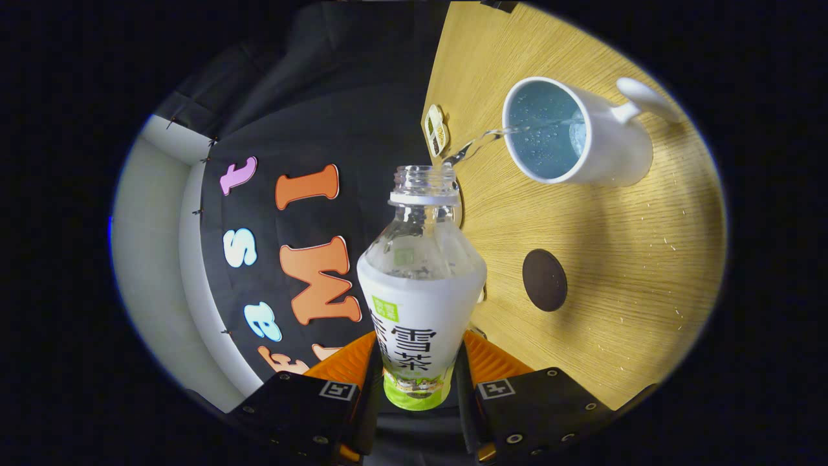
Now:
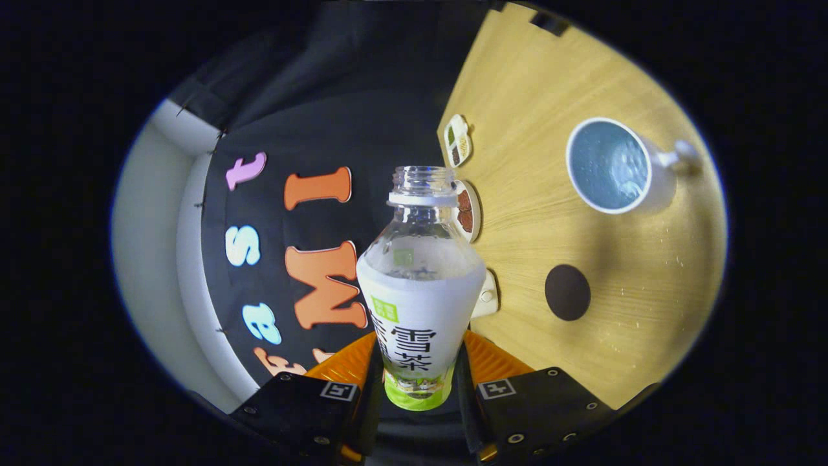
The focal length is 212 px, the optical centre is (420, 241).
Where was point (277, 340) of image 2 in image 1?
[277, 337]
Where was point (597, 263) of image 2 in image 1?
[571, 247]
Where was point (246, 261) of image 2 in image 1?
[243, 262]
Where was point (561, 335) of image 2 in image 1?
[542, 327]
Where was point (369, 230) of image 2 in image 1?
[359, 226]
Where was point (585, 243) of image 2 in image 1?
[557, 224]
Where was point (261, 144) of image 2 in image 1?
[251, 149]
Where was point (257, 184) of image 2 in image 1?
[250, 188]
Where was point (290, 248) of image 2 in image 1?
[283, 247]
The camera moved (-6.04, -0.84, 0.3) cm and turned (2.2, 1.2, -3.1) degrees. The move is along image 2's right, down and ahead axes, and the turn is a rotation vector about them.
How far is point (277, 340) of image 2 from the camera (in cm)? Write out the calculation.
In image 1: (277, 337)
Lens distortion: too large to triangulate
Estimated depth ≈ 68.4 cm
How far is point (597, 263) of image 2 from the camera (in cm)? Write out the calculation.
In image 1: (571, 247)
Lens distortion: too large to triangulate
Estimated depth ≈ 21.2 cm
